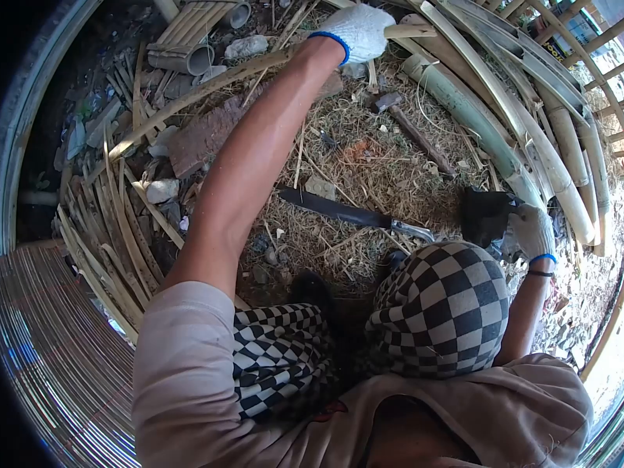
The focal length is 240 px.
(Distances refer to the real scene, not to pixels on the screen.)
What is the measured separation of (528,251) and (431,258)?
0.270 metres

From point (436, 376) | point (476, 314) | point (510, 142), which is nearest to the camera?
point (476, 314)

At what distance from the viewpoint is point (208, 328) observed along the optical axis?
16.6 cm

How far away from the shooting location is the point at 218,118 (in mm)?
525

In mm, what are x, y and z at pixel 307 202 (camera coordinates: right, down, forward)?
(-11, -75, 573)

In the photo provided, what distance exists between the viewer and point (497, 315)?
0.489 feet

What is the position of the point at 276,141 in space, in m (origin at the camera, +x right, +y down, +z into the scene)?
(-0.039, -0.097, 0.240)

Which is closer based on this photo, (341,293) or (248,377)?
(248,377)

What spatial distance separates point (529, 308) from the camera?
10.41 inches

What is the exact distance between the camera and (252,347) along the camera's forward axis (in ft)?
0.834

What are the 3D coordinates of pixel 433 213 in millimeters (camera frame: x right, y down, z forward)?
(304, -52, 548)

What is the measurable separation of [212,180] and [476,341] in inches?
11.43

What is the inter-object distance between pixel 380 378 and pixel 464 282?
15.5 centimetres

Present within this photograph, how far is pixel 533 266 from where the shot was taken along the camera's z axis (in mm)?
278

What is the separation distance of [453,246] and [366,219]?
1.154ft

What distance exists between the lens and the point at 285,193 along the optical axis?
0.572 metres

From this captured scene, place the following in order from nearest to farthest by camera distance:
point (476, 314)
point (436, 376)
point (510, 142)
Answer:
point (476, 314) < point (436, 376) < point (510, 142)

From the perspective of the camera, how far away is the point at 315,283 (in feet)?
1.888

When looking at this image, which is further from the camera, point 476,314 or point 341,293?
point 341,293

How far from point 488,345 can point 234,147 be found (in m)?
0.308

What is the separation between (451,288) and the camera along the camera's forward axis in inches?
6.56

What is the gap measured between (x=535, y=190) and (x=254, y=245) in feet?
2.706
